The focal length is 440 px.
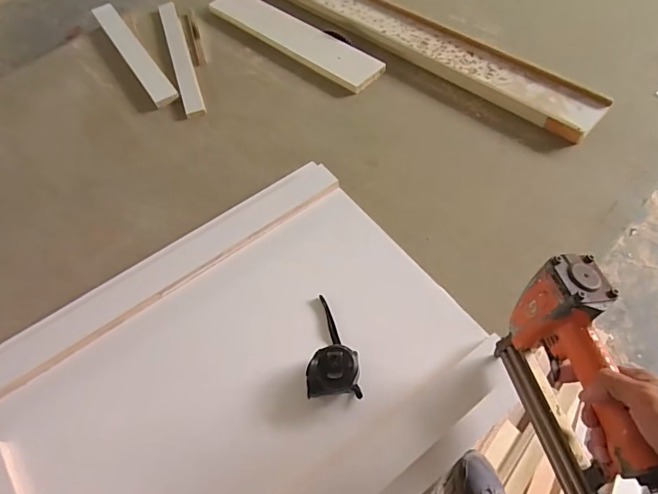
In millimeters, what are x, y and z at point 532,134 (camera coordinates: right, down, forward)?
(373, -207, 792)

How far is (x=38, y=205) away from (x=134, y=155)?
0.589ft

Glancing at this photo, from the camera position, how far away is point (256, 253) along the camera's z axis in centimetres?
67.6

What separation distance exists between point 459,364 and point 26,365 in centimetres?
57.4

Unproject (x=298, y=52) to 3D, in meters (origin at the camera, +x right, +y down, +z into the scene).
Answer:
(-0.064, -0.415, 0.930)

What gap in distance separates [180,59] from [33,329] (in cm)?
62.0

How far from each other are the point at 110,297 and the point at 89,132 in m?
0.400

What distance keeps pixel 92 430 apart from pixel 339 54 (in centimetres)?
79.5

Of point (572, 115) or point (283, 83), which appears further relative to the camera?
point (283, 83)

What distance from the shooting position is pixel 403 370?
56.3cm

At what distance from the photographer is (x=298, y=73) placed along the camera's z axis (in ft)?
2.984

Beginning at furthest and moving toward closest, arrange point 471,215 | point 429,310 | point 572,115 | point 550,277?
point 572,115 → point 471,215 → point 429,310 → point 550,277

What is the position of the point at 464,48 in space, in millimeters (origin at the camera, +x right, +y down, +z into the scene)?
(280, -410, 895)

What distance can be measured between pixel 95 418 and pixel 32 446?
0.072m

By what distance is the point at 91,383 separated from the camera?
1.983ft

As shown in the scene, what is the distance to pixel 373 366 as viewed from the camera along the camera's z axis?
1.885ft

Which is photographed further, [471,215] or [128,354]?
[471,215]

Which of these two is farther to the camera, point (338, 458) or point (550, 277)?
point (338, 458)

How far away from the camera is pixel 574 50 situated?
899 mm

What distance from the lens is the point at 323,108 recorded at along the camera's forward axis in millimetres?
859

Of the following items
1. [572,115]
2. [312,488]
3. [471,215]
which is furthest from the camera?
[572,115]

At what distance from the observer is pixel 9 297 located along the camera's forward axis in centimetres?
71.3

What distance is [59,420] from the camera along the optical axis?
0.579m
